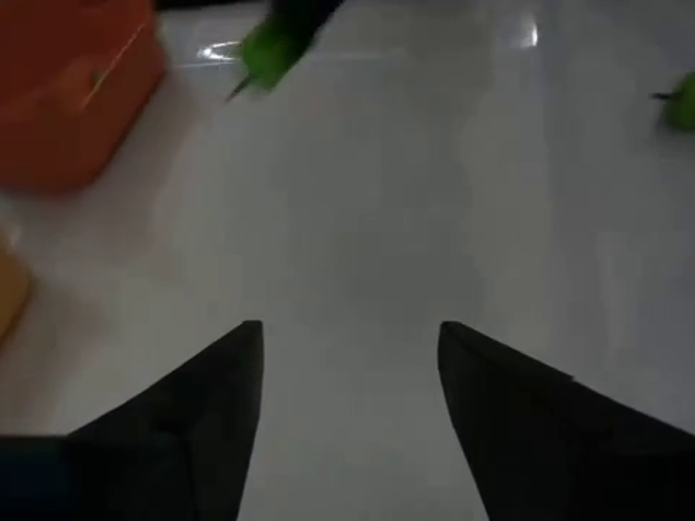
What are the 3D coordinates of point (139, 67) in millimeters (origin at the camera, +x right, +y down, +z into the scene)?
(-180, -167, 392)

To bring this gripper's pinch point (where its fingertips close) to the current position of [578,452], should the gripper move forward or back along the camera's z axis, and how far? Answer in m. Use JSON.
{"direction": "back", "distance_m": 0.048}

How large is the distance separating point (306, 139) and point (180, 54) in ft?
0.67

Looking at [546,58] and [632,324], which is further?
[546,58]

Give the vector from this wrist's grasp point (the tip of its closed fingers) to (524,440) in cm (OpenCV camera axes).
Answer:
(2.5, 0.8, -3.6)

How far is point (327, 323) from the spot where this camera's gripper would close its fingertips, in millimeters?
148

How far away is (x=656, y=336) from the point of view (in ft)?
0.73

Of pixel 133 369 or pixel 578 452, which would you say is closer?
pixel 578 452

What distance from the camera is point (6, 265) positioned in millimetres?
272

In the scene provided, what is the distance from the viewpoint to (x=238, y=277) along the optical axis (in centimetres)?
28.4

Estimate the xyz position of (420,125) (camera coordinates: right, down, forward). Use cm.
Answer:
(5.0, -9.4, 33.1)

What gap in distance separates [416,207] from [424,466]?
0.15m

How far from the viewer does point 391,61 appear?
379mm

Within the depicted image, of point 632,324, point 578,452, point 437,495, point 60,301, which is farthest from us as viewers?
point 60,301

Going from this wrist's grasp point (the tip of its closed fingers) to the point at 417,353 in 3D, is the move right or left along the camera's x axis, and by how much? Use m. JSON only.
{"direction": "right", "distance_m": 0.033}

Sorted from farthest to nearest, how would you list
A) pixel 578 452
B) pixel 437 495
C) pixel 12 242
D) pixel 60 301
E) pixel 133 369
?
pixel 12 242 → pixel 60 301 → pixel 133 369 → pixel 437 495 → pixel 578 452

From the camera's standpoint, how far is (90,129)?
0.34 metres

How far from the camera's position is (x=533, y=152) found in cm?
30.0

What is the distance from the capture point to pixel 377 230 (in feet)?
0.94

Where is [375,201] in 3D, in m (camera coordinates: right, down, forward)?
(0.017, -0.037, 0.299)

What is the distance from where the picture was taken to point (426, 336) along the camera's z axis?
0.24 m

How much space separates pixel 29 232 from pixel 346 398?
0.28 m

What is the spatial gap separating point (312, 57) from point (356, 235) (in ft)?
0.66

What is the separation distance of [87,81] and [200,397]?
459 mm

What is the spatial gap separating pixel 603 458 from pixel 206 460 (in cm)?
5.1

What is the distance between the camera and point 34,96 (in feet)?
1.36

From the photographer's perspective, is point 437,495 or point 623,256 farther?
point 623,256
